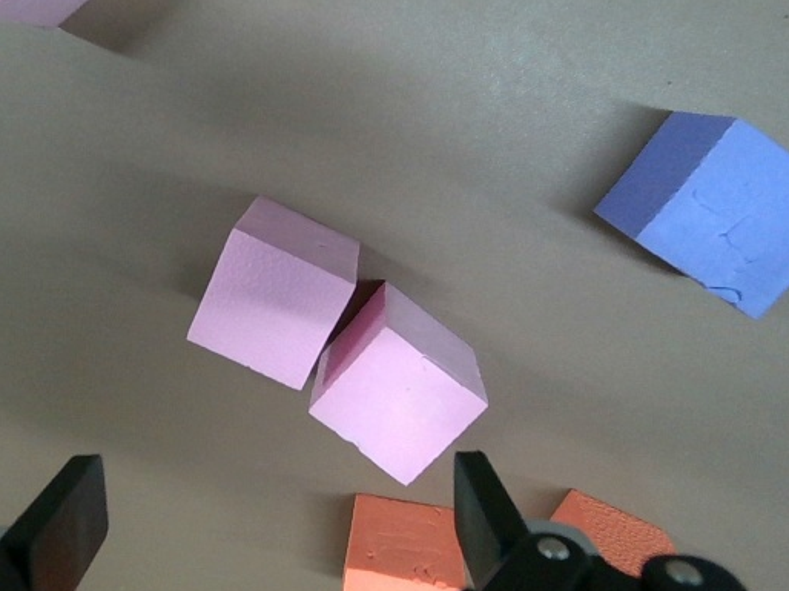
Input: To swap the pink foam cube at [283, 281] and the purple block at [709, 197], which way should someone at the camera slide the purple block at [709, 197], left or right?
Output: Left
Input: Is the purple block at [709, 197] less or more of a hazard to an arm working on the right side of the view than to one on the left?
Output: More
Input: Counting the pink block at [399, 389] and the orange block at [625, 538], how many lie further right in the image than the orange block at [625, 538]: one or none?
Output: None
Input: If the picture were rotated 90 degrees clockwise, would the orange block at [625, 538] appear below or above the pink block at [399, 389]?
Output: Below
